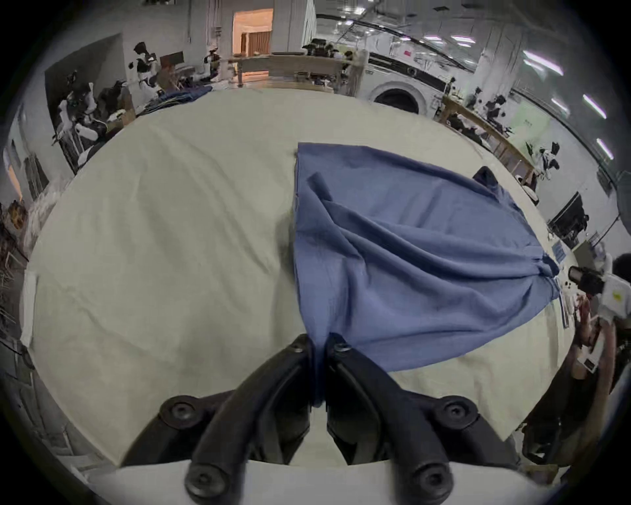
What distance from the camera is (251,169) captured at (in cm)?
23.0

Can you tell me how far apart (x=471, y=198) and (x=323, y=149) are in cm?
29.6

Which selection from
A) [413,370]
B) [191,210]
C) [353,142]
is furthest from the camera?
[353,142]

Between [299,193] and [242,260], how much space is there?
10.2 centimetres

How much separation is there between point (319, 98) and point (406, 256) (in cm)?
65.7

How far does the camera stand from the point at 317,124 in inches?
13.58

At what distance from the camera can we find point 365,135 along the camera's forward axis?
1.132 feet

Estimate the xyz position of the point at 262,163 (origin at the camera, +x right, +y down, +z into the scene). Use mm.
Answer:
(-75, -128, 240)

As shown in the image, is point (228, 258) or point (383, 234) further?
point (383, 234)

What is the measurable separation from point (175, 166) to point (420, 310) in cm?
38.1

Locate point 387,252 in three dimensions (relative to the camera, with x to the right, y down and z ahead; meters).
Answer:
(0.072, -0.001, 0.180)

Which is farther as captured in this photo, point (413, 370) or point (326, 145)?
point (326, 145)

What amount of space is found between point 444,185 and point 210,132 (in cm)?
46.1

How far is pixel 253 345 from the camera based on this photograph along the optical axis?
129 millimetres

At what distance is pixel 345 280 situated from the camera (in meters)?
0.17

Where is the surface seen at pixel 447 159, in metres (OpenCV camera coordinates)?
(0.351, -0.250, 0.379)

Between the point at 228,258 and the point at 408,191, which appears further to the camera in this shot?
the point at 408,191

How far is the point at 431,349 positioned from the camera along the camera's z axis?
0.474 ft

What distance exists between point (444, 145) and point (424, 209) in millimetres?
458

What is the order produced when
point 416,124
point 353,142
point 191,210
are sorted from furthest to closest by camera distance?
point 416,124 → point 353,142 → point 191,210

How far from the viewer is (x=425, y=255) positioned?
18.4 cm

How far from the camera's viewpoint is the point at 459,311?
0.531 ft

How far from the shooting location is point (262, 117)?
339 mm
